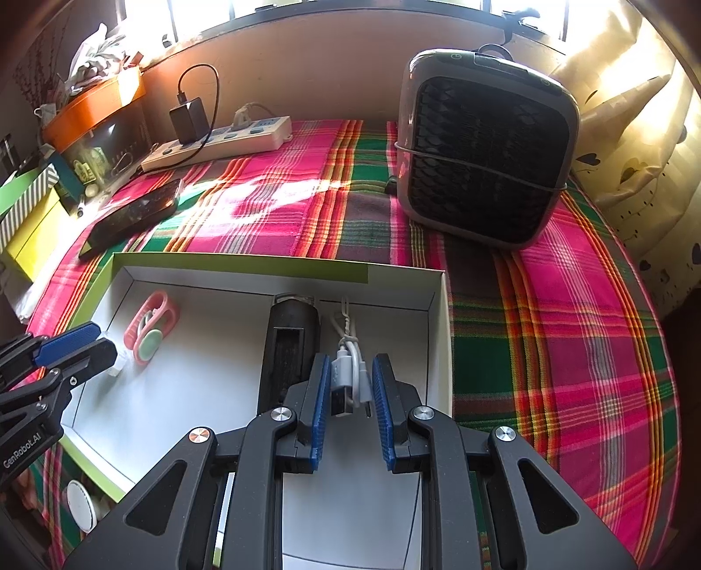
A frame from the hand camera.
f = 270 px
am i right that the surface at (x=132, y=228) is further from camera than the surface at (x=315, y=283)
Yep.
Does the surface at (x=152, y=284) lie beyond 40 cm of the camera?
Nope.
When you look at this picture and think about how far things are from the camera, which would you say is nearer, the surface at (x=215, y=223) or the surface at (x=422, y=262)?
The surface at (x=422, y=262).
